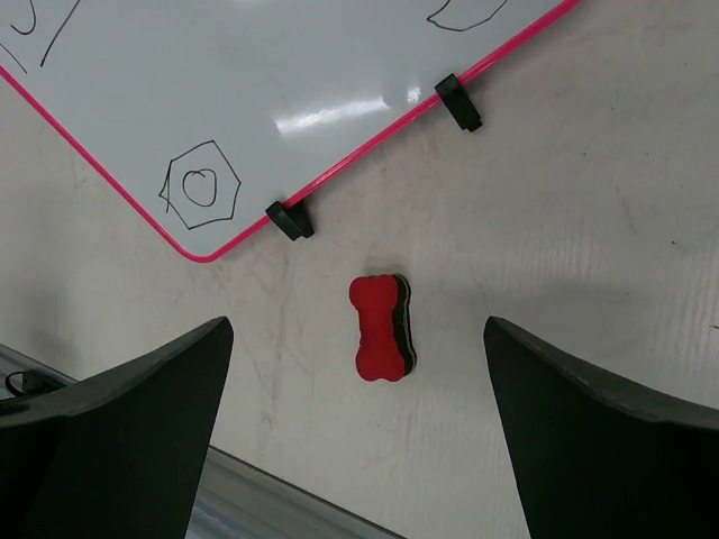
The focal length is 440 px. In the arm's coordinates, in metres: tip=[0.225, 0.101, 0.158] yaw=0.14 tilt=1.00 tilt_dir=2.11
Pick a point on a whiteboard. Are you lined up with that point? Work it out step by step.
Whiteboard: at (216, 109)
Where the gripper would land if lowered straight down: (482, 303)
Gap right in the image ≈ -0.157 m
Gap up in the image ≈ 0.130 m
Image right, in the arm's axes = (cos(yaw), sin(yaw)) = (cos(0.14), sin(0.14)) = (0.990, 0.140)
Image up, in the arm's axes = (-sin(yaw), cos(yaw)) = (-0.140, 0.990)
Move = gap right × image right + gap up × image up = -0.157 × (0.990, 0.140) + 0.130 × (-0.140, 0.990) = (-0.174, 0.107) m
Target = tip + move = (0.225, 0.101) + (-0.174, 0.107) = (0.051, 0.208) m
Distance to move = √((-0.174)² + 0.107²) = 0.204 m
Lined up (within 0.02 m)? 0.204 ≥ 0.02, so no
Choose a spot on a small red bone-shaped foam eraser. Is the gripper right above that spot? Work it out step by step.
Small red bone-shaped foam eraser: at (380, 298)
Where the gripper would land if lowered straight down: (482, 303)
Gap right in the image ≈ -0.062 m
Gap up in the image ≈ 0.003 m
Image right, in the arm's axes = (cos(yaw), sin(yaw)) = (cos(0.14), sin(0.14)) = (0.990, 0.140)
Image up, in the arm's axes = (-sin(yaw), cos(yaw)) = (-0.140, 0.990)
Move = gap right × image right + gap up × image up = -0.062 × (0.990, 0.140) + 0.003 × (-0.140, 0.990) = (-0.062, -0.006) m
Target = tip + move = (0.225, 0.101) + (-0.062, -0.006) = (0.163, 0.095) m
Distance to move = √((-0.062)² + (-0.006)²) = 0.062 m
Lined up (within 0.02 m)? 0.062 ≥ 0.02, so no
